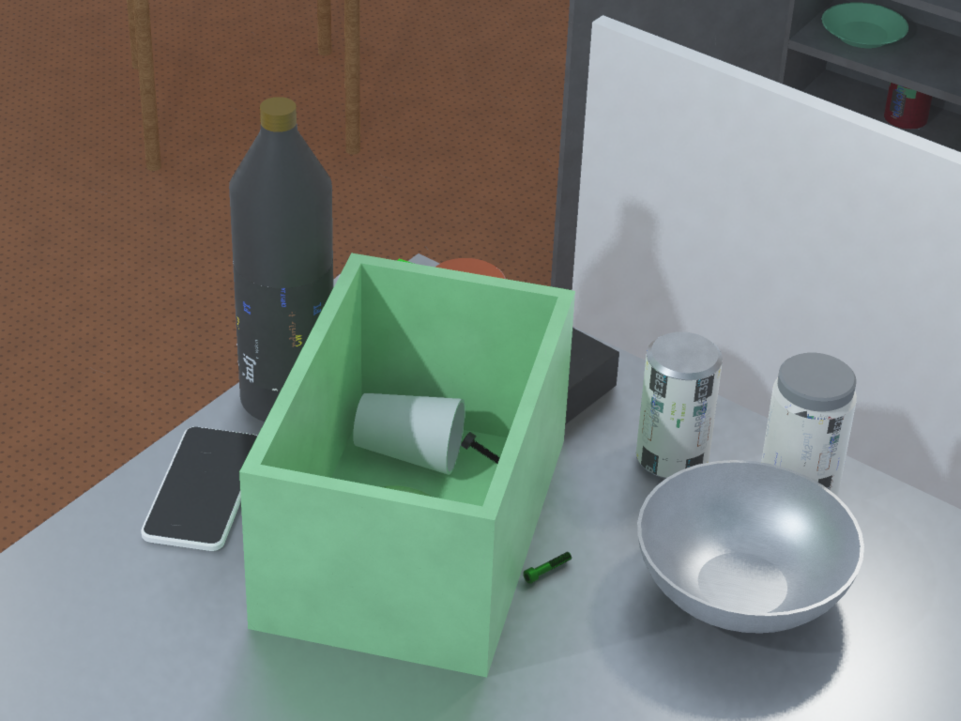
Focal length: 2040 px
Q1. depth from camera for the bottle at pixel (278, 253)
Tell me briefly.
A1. Depth: 1.74 m.

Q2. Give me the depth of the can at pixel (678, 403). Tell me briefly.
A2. 1.76 m or so.

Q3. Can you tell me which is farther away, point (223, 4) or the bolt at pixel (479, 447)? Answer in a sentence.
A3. Point (223, 4) is deeper.

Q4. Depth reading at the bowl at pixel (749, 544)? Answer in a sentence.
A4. It's about 1.75 m away.

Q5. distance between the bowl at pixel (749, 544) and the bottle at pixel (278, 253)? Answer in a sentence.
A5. They're about 0.47 m apart.

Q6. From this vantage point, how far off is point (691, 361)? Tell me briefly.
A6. Somewhere near 1.76 m.

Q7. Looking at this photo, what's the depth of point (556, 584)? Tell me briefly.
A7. Around 1.71 m.

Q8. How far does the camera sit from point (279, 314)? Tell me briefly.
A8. Close to 1.78 m.

